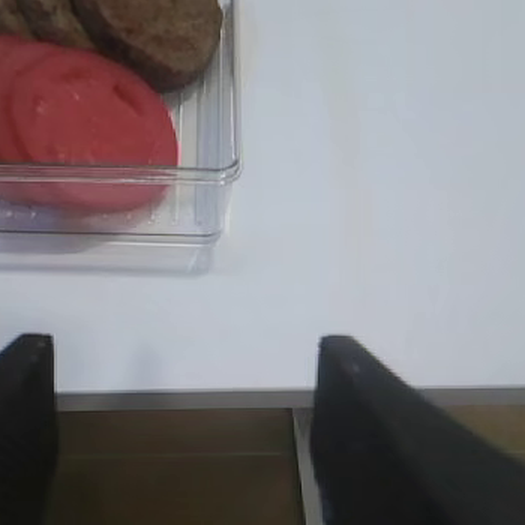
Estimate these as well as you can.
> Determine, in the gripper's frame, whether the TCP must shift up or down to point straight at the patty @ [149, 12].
Move the gripper up.
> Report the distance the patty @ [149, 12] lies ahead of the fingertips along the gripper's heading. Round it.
Still 0.26 metres.
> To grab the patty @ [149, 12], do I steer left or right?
I'm going with left.
